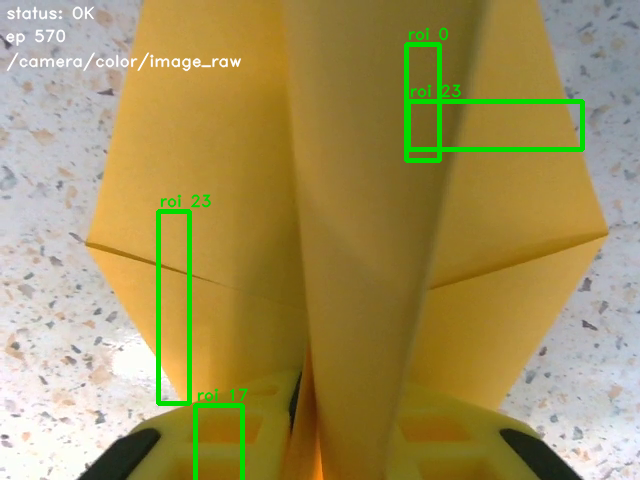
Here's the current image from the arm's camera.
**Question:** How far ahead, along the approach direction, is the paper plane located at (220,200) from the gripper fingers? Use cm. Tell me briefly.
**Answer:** The paper plane located at (220,200): 1.1 cm.

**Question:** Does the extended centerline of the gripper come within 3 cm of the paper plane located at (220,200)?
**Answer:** nope

